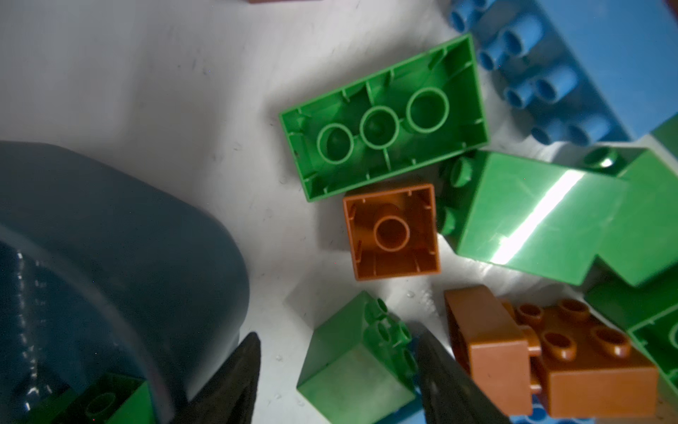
**Question:** how far away is point (407, 252) from the camera in this shot
A) 5.3 centimetres
B) 17.7 centimetres
C) 9.7 centimetres
D) 2.9 centimetres
**Answer:** C) 9.7 centimetres

**Question:** how far away is the small green brick located at (352, 364) from the camera in this shot
A) 17.9 centimetres
B) 9.3 centimetres
C) 2.5 centimetres
D) 4.9 centimetres
**Answer:** B) 9.3 centimetres

**Question:** how far away is point (439, 104) from the camera in this shot
A) 3.6 centimetres
B) 7.8 centimetres
**Answer:** B) 7.8 centimetres

**Question:** how far away is point (398, 311) from the camera in this shot
A) 2.6 centimetres
B) 4.4 centimetres
C) 7.2 centimetres
D) 12.0 centimetres
**Answer:** D) 12.0 centimetres

